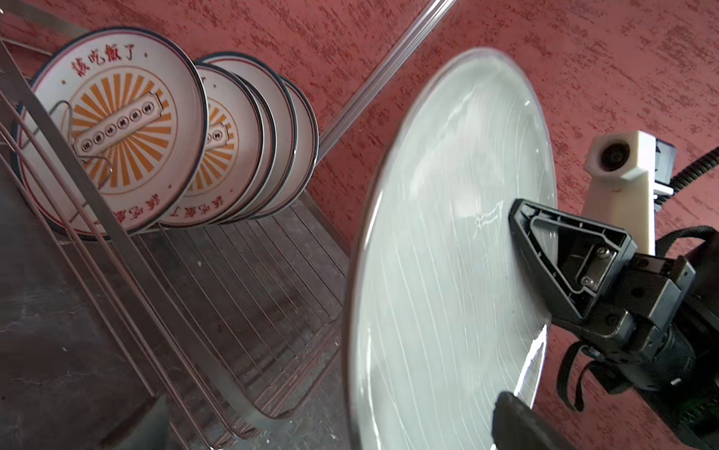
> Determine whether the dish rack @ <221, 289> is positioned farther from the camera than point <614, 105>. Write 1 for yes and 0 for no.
0
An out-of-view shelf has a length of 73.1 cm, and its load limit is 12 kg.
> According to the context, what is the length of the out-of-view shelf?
73.1 cm
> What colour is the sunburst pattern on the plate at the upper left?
Orange-yellow
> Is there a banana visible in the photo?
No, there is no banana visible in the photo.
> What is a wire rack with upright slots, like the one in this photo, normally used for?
It is used to hold dishes upright while they dry or are stored.
